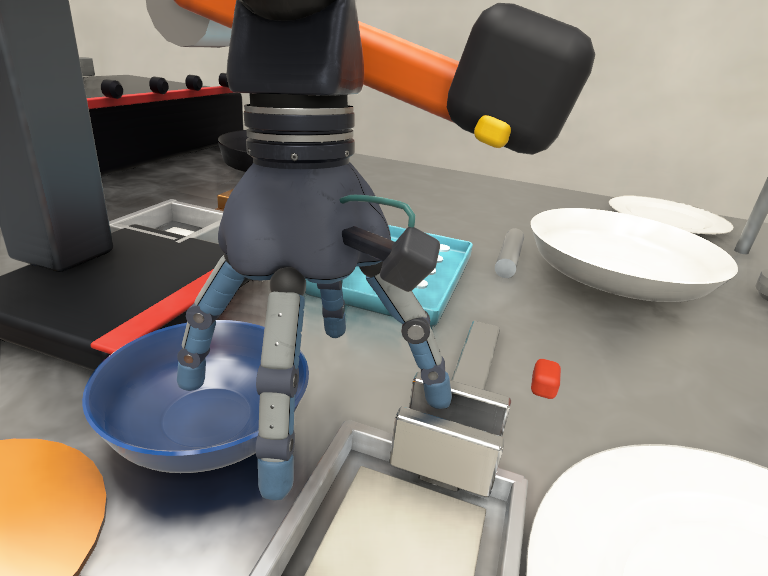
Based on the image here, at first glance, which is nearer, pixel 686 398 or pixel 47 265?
pixel 686 398

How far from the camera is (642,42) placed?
3.458 feet

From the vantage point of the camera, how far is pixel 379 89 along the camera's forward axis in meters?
0.33

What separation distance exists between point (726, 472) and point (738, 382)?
0.17 m

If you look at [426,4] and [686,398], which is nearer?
[686,398]

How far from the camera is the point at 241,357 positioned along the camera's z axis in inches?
16.25

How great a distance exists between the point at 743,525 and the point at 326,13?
40.2 centimetres

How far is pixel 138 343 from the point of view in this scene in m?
0.38

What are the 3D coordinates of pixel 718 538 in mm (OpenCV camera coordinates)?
(216, 162, 313)

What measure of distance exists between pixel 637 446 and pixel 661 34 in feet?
3.37

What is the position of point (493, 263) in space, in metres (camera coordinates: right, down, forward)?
(0.155, -0.035, 0.688)

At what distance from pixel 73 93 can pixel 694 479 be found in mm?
614

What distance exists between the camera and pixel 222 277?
299mm

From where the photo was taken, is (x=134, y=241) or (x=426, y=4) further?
(x=426, y=4)

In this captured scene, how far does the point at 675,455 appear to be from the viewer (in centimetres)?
35.8

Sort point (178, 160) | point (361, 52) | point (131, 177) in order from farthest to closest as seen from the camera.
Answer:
point (178, 160) → point (131, 177) → point (361, 52)

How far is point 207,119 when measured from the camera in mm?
1097

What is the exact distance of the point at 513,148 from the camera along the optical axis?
0.30 meters

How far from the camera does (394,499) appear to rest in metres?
0.32

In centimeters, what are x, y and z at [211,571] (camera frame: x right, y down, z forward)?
(-9.6, 15.8, 27.0)

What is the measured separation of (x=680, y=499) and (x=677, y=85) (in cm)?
104.2

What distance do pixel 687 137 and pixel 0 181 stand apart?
1.25 m

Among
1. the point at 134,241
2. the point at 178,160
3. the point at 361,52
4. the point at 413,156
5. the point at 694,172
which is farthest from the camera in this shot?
the point at 413,156
